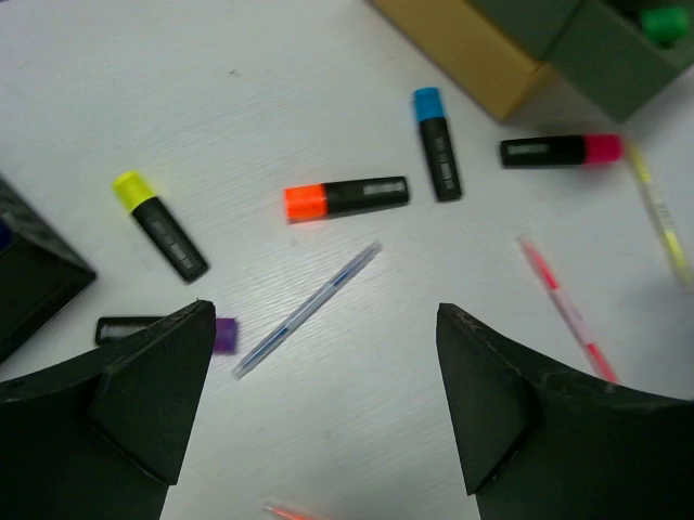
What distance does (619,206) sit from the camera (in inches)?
14.66

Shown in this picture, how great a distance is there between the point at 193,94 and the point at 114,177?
10.4 centimetres

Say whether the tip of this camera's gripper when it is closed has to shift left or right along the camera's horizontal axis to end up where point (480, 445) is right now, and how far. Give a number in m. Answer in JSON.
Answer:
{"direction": "right", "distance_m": 0.039}

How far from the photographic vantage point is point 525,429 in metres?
0.076

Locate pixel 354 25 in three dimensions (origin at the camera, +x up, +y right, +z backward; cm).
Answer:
(23.6, 1.5, -41.7)

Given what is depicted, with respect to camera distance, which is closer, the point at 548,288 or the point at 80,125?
the point at 548,288

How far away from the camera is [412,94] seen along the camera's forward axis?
15.44 inches

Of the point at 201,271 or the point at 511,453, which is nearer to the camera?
the point at 511,453

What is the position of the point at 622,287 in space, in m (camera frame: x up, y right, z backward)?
(-0.020, 0.237, -0.352)

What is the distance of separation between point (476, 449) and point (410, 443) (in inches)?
9.00

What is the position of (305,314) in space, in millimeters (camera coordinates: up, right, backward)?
(-39, -26, -332)

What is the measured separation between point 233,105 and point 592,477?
395mm

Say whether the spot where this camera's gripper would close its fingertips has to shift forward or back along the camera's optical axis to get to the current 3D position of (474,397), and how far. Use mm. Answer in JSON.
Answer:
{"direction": "back", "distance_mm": 45}

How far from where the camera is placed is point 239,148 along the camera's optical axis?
376 mm

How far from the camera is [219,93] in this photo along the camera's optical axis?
391 mm

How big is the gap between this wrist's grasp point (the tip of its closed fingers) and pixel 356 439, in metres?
0.200

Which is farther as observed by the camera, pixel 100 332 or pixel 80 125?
pixel 80 125

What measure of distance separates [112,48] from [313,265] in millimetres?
291

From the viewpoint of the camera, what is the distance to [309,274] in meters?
0.347

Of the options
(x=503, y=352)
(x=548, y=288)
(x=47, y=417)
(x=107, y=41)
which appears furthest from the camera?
(x=107, y=41)

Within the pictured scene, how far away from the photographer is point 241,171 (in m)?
0.370

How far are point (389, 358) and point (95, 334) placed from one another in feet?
0.733

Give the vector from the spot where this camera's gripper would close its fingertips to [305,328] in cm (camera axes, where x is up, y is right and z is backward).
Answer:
(-3.4, -2.1, -18.5)

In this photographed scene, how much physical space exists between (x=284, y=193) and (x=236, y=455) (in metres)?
0.205

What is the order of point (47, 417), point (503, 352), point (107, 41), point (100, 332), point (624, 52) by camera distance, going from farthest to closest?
point (107, 41), point (100, 332), point (624, 52), point (503, 352), point (47, 417)

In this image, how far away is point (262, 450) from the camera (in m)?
0.309

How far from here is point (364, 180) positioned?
35.8 cm
